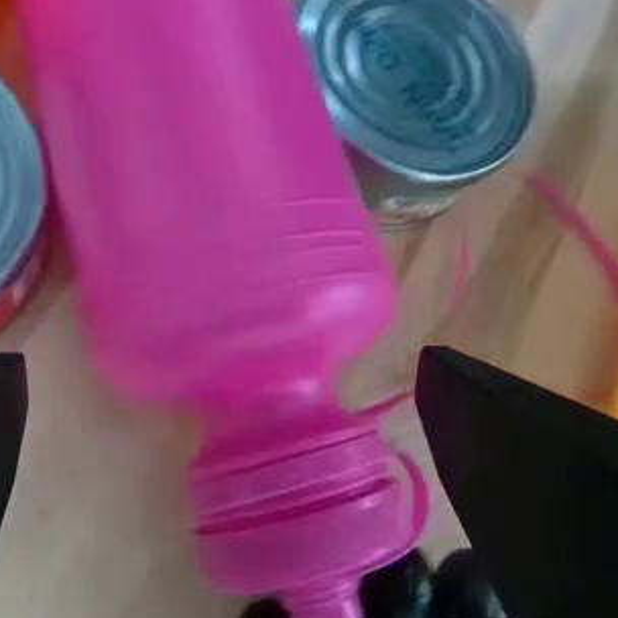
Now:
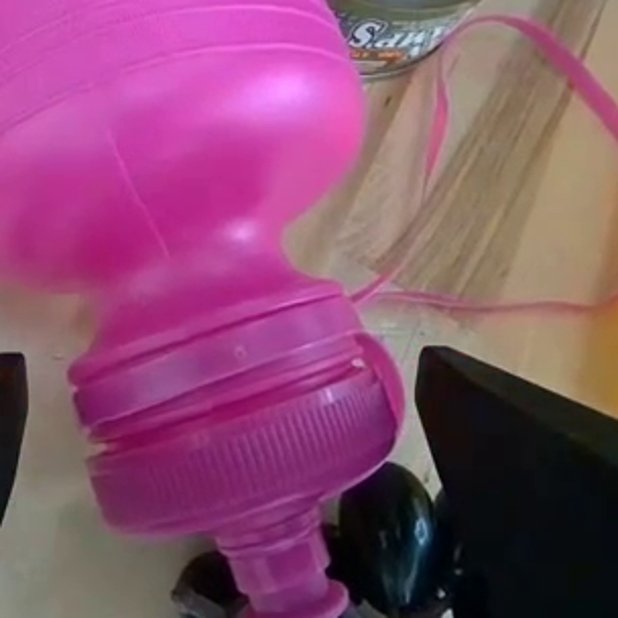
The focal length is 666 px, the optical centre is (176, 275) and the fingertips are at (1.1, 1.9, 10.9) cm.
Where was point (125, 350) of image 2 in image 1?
[221, 467]
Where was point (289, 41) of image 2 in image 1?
[344, 270]
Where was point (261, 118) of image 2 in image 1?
[323, 318]
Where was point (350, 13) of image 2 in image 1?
[380, 191]
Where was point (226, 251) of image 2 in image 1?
[295, 399]
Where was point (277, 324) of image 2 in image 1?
[329, 454]
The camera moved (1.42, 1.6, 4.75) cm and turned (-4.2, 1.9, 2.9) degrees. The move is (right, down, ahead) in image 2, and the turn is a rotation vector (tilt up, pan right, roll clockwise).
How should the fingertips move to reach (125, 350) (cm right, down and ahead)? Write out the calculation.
Same point in image 1: (221, 467)
Lens distortion: small
Corrected for the turn = (221, 467) rotated by (4.2, -1.9, -2.9) degrees = (206, 413)
Parallax in x = 206 - 125 = 81 px
Pixels from centre = 206 - 176 = 30 px
Depth = (focal length · move right - pixels from centre · move ahead) / parallax = (666 · 1.42 - 30 · 4.75) / 81 = (945.72 - 142.5) / 81 = 803.22 / 81 = 9.9 cm
Right of the camera = (x - centre x) · depth / focal length = (125 - 176) · 9.9 / 666 = -0.8 cm
Down from the camera = (y - centre y) · depth / focal length = (350 - 275) · 9.9 / 666 = 1.1 cm
From the fingertips = (right, down, depth) - fingertips = (-0.8, 1.1, 9.9) - (1.1, 1.9, 10.9) = (-1.9, -0.8, -1.0) cm
Would the fingertips close on that exact spot? maybe
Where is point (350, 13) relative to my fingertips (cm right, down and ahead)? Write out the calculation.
Same point in image 1: (380, 191)
Lens distortion: small
Corrected for the turn = (380, 191) rotated by (4.2, -1.9, -2.9) degrees = (353, 132)
Parallax in y = 132 - 13 = 119 px
Pixels from centre = 132 - 275 = -143 px
Depth = (focal length · move down - pixels from centre · move ahead) / parallax = (666 · 1.6 - (-143) · 4.75) / 119 = (1065.6 - (-679.25)) / 119 = 1744.85 / 119 = 14.7 cm
Right of the camera = (x - centre x) · depth / focal length = (350 - 176) · 14.7 / 666 = 3.8 cm
Down from the camera = (y - centre y) · depth / focal length = (13 - 275) · 14.7 / 666 = -5.8 cm
From the fingertips = (right, down, depth) - fingertips = (3.8, -5.8, 14.7) - (1.1, 1.9, 10.9) = (2.7, -7.7, 3.8) cm
Would the fingertips close on that exact spot? no
